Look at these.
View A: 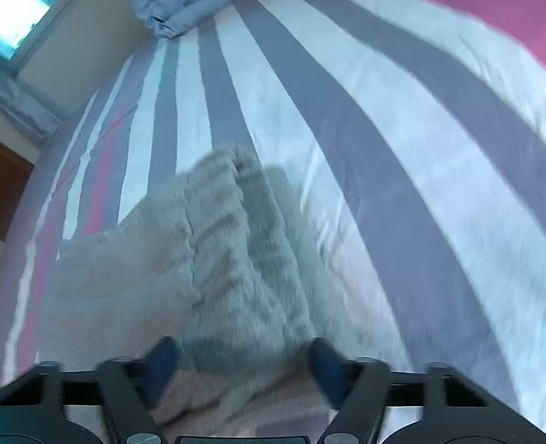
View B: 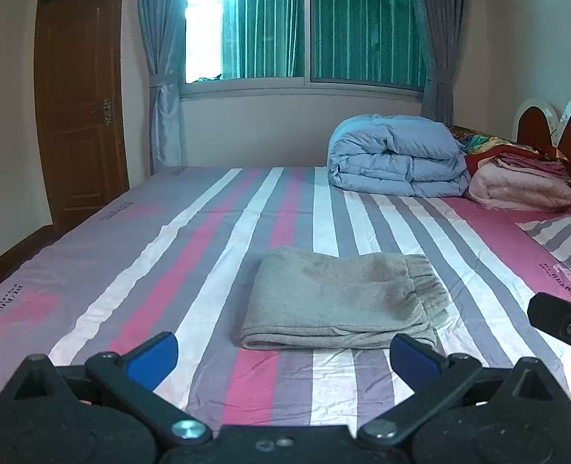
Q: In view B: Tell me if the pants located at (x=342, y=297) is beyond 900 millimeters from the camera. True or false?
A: False
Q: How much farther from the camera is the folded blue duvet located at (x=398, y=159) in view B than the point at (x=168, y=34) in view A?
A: 381 millimeters
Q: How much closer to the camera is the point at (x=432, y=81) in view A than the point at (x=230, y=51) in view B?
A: 1618 millimeters
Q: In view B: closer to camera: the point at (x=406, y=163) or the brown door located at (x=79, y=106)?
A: The point at (x=406, y=163)
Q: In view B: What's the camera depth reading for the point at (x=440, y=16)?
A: 1520 millimeters
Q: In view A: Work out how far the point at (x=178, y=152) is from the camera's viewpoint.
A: 406 millimeters
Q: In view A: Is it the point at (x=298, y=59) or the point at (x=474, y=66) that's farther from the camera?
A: The point at (x=298, y=59)
